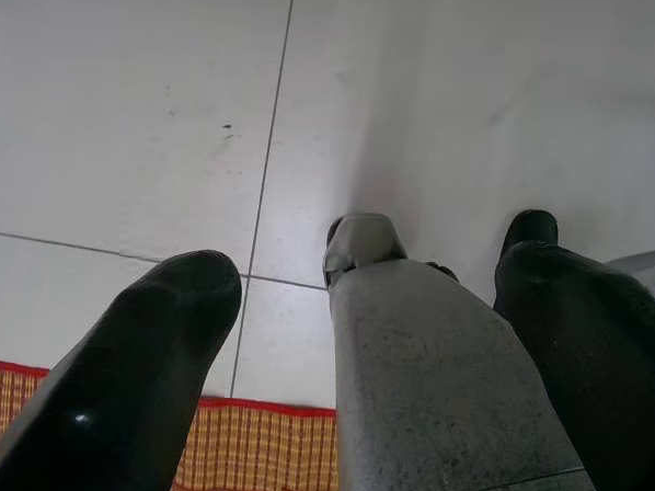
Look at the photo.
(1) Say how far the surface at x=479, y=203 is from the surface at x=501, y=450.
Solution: Around 562 millimetres
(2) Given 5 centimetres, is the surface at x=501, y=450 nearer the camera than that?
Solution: No
